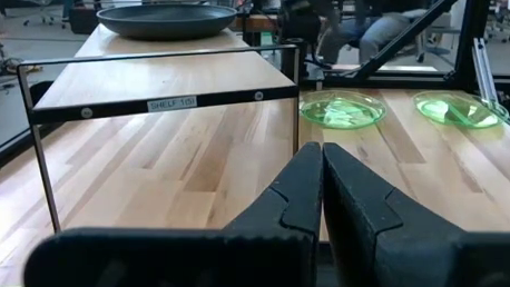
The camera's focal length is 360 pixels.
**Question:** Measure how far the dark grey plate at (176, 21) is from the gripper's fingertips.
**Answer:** roughly 36.0 cm

